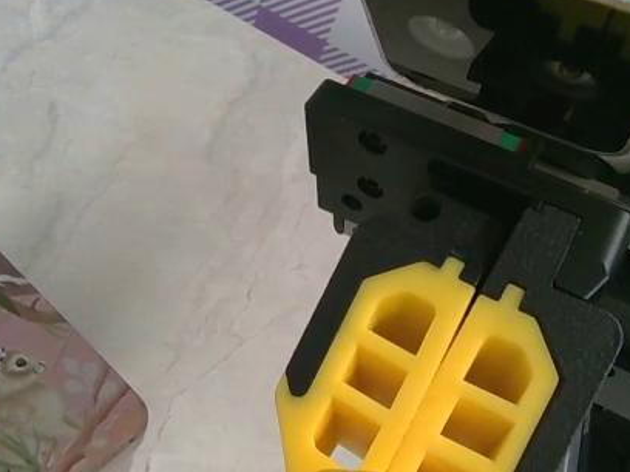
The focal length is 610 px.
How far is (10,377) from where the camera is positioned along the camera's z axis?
0.847ft

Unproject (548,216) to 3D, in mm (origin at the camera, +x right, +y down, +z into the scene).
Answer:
(44, -4, 111)

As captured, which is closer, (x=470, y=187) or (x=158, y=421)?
(x=470, y=187)

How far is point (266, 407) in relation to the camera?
14.83 inches

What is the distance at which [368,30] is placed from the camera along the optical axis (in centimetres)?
68.0

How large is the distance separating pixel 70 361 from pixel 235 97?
0.349 metres

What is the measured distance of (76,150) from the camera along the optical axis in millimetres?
466

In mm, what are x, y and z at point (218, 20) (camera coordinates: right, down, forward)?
(-98, -219, 639)

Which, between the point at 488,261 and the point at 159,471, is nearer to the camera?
the point at 488,261

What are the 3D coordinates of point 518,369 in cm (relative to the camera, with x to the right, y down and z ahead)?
(3.7, 2.4, 10.6)

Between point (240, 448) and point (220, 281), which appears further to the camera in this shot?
point (220, 281)

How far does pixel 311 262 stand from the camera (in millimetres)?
466

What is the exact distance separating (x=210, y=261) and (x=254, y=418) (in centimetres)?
12.2

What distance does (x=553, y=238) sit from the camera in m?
0.109

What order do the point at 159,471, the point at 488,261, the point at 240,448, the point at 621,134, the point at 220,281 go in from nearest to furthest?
the point at 621,134
the point at 488,261
the point at 159,471
the point at 240,448
the point at 220,281

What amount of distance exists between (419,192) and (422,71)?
0.089 feet

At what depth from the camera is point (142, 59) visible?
22.08 inches

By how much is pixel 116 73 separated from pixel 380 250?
0.480m

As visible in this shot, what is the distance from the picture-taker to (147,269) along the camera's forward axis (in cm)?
41.8

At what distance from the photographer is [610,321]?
102mm

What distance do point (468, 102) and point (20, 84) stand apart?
18.55 inches

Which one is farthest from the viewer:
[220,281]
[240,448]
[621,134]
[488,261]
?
[220,281]

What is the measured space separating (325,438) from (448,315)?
0.110 feet
